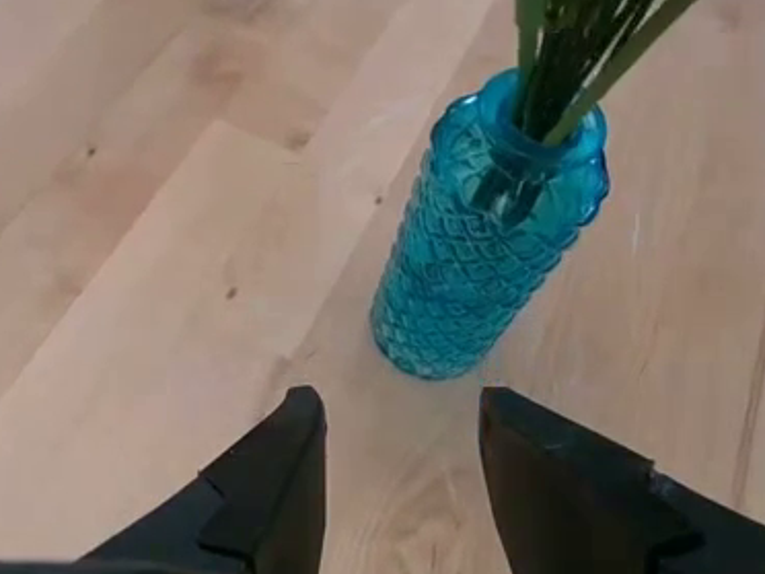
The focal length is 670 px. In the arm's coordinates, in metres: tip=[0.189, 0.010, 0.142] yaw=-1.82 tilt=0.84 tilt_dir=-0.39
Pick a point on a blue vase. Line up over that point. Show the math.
Blue vase: at (511, 192)
Where the gripper would land: (303, 554)
Gap right in the picture ~ 0.045 m
Gap up in the picture ~ 0.080 m
Picture right, in the arm's axes = (cos(yaw), sin(yaw)) = (cos(-1.82), sin(-1.82)) = (-0.247, -0.969)
Picture up, in the arm's axes = (-sin(yaw), cos(yaw)) = (0.969, -0.247)
Move = gap right * picture right + gap up * picture up = 0.045 * (-0.247, -0.969) + 0.080 * (0.969, -0.247) = (0.066, -0.063) m
Goal = tip + move = (0.189, 0.010) + (0.066, -0.063) = (0.255, -0.053) m
Length of the move = sqrt(0.066**2 + (-0.063)**2) = 0.091 m
Lined up already (within 0.02 m)? 0.091 >= 0.02, so no
